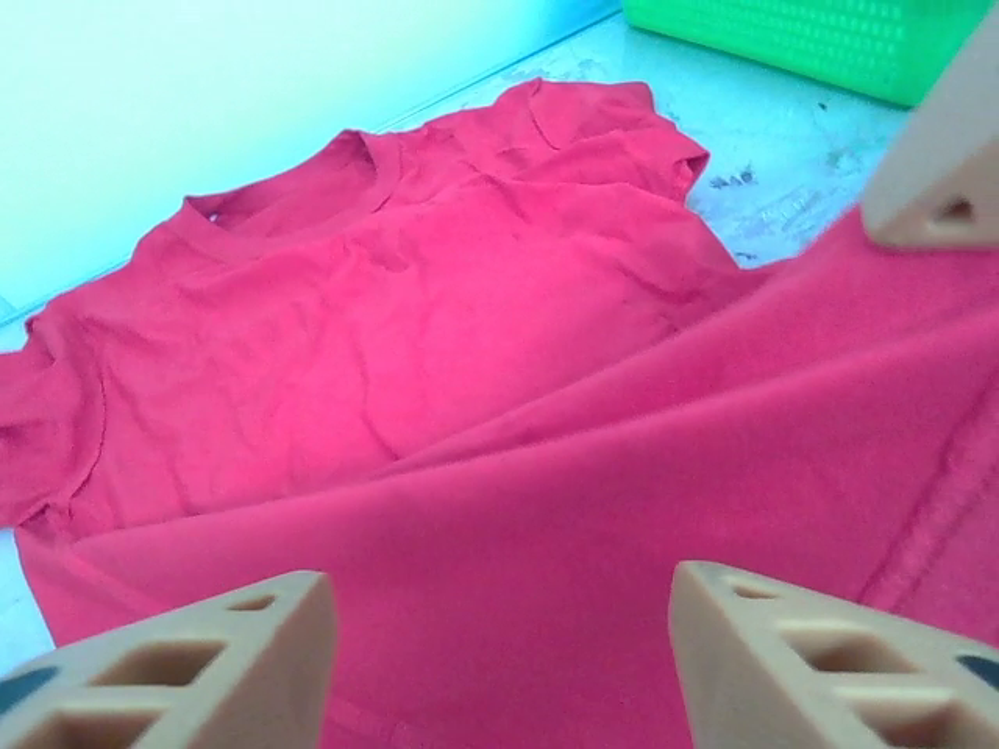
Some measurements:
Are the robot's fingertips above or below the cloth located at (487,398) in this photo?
The robot's fingertips appear below the cloth located at (487,398) in the photo.
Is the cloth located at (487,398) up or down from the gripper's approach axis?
It's down in the gripper's frame.
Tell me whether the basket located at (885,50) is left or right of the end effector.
It's right for the basket.
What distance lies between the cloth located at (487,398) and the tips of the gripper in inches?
I estimate 9.6 inches.
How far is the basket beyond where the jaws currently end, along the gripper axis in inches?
About 14.3 inches along the axis.
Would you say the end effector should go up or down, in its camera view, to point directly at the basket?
The answer is up.
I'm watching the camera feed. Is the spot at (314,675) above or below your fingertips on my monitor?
In the image, the spot at (314,675) is below the fingertips.
